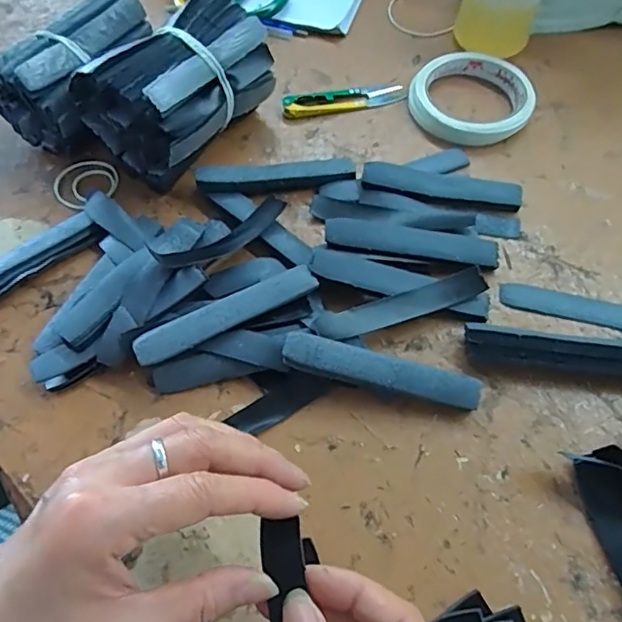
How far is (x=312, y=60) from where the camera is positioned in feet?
1.604

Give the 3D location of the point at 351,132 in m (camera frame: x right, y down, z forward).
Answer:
(0.032, -0.144, 0.446)

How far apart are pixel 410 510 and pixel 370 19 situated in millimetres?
436

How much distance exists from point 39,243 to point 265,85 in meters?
0.201

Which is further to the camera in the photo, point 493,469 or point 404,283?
point 404,283

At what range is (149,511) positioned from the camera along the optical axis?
0.680 ft

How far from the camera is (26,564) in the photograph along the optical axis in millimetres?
199

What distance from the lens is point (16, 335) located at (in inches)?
14.09

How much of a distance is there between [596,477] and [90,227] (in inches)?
13.93

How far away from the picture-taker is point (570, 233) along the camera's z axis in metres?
0.397

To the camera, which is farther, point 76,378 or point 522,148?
point 522,148

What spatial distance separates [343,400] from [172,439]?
127 mm

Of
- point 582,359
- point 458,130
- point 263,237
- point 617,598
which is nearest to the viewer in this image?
point 617,598

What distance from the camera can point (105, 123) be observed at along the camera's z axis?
394 millimetres

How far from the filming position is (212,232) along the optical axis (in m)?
0.389

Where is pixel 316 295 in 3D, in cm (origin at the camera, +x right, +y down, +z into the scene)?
(0.3, -1.0, 35.8)

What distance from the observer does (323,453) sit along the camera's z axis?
32.1 cm

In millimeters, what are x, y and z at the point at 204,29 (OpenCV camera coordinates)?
(-75, -198, 392)

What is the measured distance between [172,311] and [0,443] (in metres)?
0.124

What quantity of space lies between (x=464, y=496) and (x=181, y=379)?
0.580 ft

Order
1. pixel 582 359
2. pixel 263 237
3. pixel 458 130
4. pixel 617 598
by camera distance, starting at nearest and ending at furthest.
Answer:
pixel 617 598 < pixel 582 359 < pixel 263 237 < pixel 458 130

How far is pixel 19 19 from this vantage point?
521 millimetres
